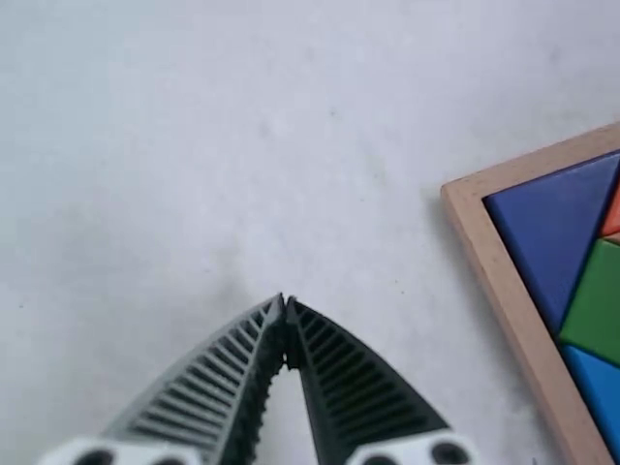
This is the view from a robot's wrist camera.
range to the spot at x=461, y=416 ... 0.14 m
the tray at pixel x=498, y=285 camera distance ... 0.14 m
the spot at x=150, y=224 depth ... 0.17 m
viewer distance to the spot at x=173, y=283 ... 0.16 m
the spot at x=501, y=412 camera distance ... 0.14 m
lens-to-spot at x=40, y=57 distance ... 0.19 m
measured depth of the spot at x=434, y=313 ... 0.14 m
